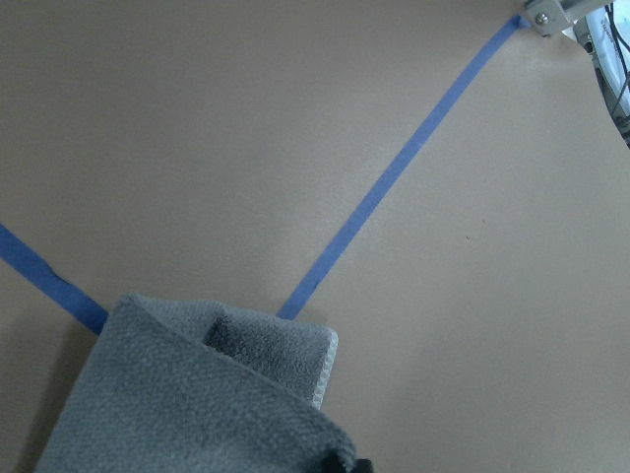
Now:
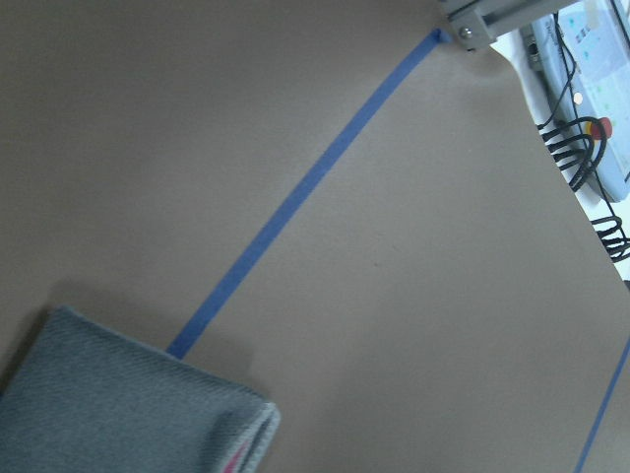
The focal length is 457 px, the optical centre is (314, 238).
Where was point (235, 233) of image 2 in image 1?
[342, 199]
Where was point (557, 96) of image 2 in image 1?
[616, 93]
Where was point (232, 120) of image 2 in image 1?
[339, 94]
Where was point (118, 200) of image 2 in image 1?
[243, 163]
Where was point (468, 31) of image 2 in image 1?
[544, 16]
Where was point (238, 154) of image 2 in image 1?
[344, 125]
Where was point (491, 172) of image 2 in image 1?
[569, 155]
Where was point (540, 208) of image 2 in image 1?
[616, 192]
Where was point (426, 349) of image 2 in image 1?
[515, 325]
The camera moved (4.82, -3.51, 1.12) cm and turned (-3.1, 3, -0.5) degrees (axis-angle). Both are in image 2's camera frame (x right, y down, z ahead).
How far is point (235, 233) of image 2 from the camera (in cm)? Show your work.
In image 1: (342, 199)
Lens distortion: small
Corrected for the turn = (342, 199) rotated by (3.1, -3, 0.5) degrees = (319, 174)
Disparity in x = 319 − 235 = 84 px
Pixels from centre = 319 − 314 = 5 px
Depth = (focal length × move right − pixels from centre × move ahead) ÷ disparity = (457 × 4.82 − 5 × 1.12) ÷ 84 = (2202.74 − 5.6) ÷ 84 = 2197.14 ÷ 84 = 26.2 cm
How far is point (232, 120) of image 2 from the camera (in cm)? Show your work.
In image 1: (339, 94)
Lens distortion: small
Corrected for the turn = (339, 94) rotated by (3.1, -3, 0.5) degrees = (317, 67)
Disparity in x = 317 − 232 = 85 px
Pixels from centre = 317 − 314 = 3 px
Depth = (focal length × move right − pixels from centre × move ahead) ÷ disparity = (457 × 4.82 − 3 × 1.12) ÷ 85 = (2202.74 − 3.36) ÷ 85 = 2199.38 ÷ 85 = 25.9 cm
